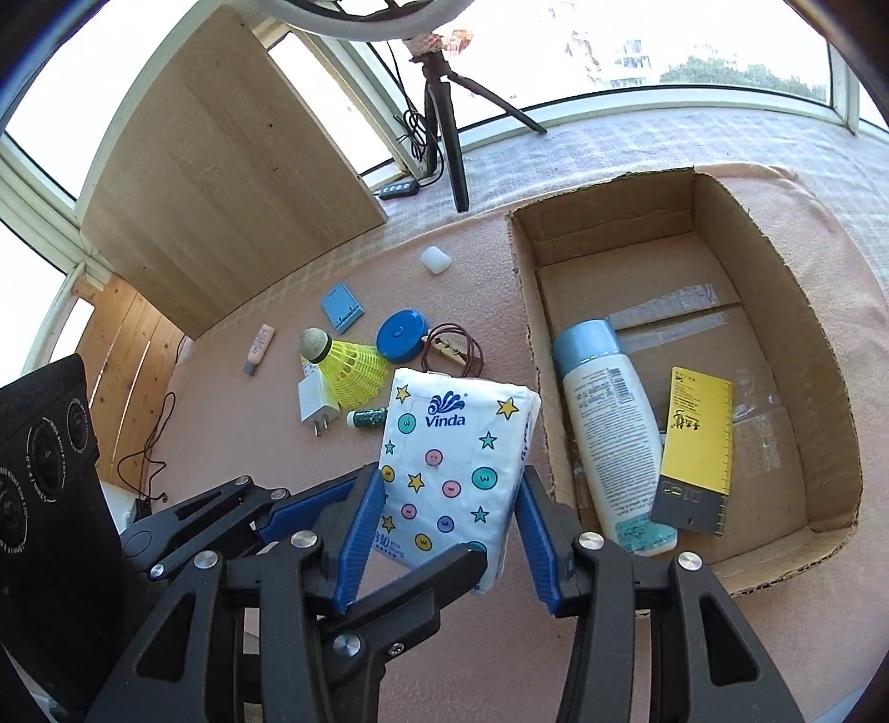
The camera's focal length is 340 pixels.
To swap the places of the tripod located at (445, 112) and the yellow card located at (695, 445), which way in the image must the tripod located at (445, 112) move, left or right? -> right
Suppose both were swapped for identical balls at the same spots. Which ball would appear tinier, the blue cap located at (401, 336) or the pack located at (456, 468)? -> the blue cap
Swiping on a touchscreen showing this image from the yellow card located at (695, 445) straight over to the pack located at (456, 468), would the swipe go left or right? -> left
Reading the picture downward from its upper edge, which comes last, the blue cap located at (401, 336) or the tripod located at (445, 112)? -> the blue cap
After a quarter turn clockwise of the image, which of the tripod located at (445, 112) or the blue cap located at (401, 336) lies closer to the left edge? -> the blue cap
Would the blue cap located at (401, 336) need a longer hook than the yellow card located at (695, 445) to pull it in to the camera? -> yes
